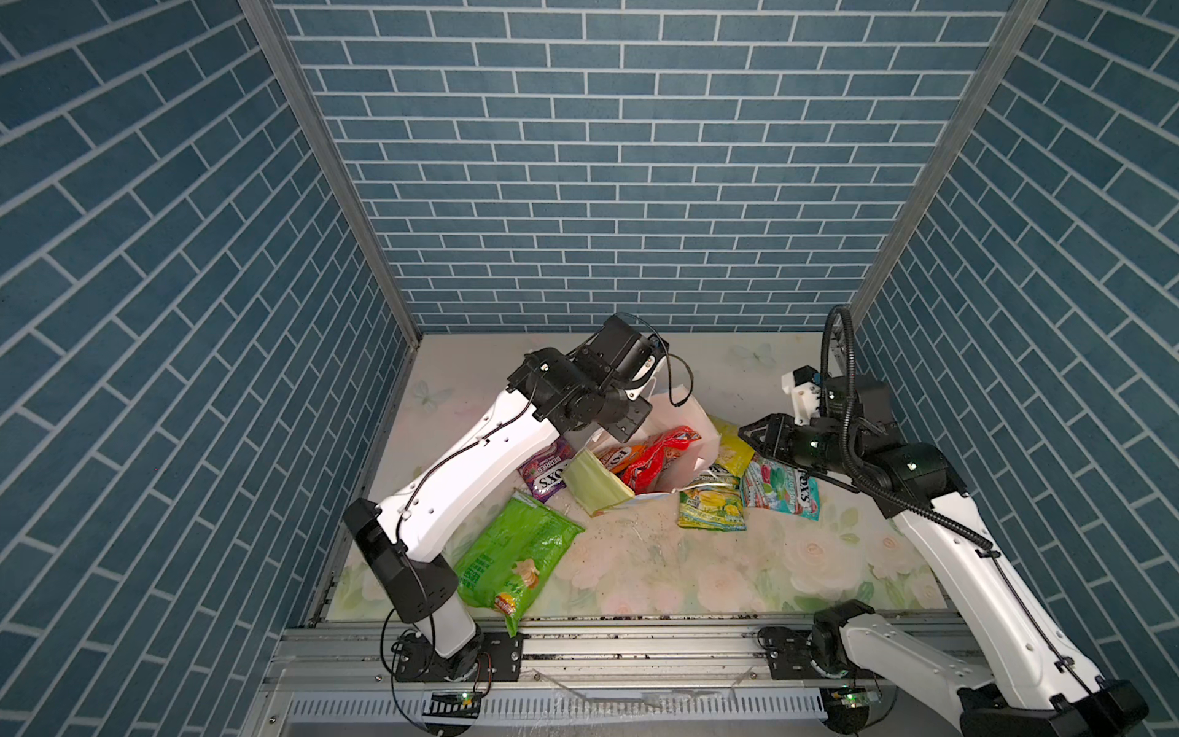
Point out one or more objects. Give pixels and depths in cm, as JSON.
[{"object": "purple Fox's candy bag", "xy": [544, 474], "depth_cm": 94.3}, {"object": "bright green snack packet", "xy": [516, 556], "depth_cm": 82.5}, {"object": "aluminium mounting rail", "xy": [570, 681], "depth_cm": 73.8}]
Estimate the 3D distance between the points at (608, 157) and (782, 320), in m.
0.647
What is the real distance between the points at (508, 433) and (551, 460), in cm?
53.2
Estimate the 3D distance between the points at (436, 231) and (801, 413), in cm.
85.8
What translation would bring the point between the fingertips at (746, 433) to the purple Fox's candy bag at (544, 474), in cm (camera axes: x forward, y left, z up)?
21.4, 35.8, -11.2
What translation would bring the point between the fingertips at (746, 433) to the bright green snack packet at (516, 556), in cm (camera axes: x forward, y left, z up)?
9.6, 39.1, -23.6
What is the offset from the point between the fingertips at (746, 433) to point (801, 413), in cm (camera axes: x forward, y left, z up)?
-8.0, -5.6, 4.0
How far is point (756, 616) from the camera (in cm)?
82.2
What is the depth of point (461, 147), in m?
0.883
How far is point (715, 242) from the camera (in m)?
1.049
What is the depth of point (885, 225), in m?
1.025
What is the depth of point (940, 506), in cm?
46.0
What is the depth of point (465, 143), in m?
0.877
